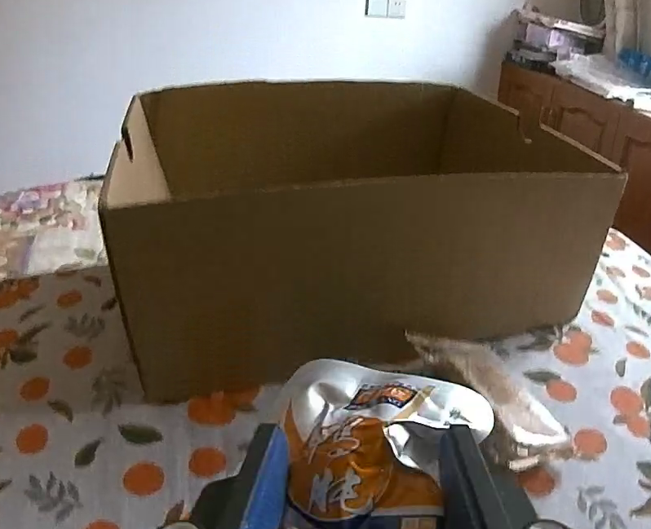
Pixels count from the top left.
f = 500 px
### What's the depth of pixel [129, 167] in this frame?
0.276 metres

### For my depth test, please say which of pixel [340, 50] and pixel [313, 435] is the farther object.
pixel [340, 50]

### Compute the depth difference, pixel [561, 107] minus pixel [573, 447].
1.508 metres

### quick q: pixel [326, 54] under 1 metre from the cam?
nope

### How distant is pixel [326, 54] from pixel [212, 391]?
1.880 metres

### Pixel [561, 107] from pixel [129, 167], distance?
1.884 metres

### Estimate depth: pixel [212, 391].
0.270 metres

